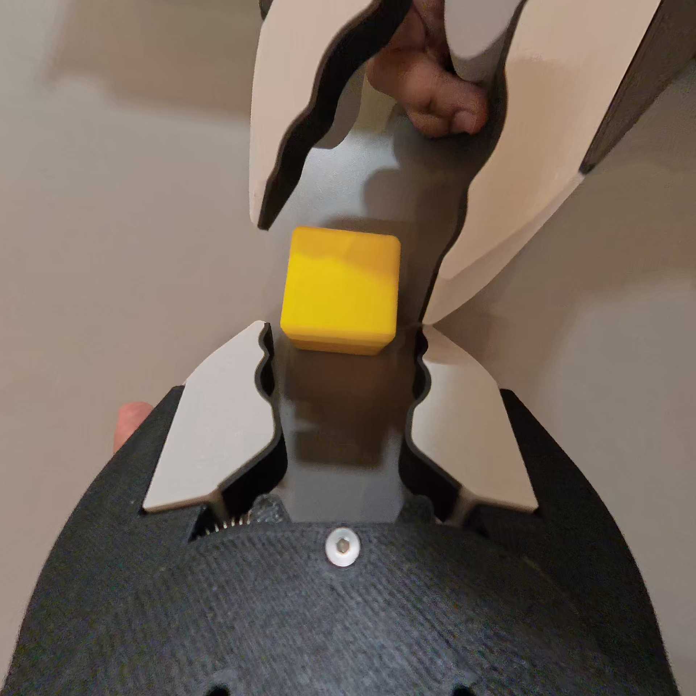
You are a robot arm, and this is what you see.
What's the range from the camera to the yellow cube seen at (340,290), in cm? Digits only.
10.5
What's the range from the camera to point (593,257), in cm? Digits only.
15.9
What's the range from the camera to point (534,371), in cm? Digits only.
14.7
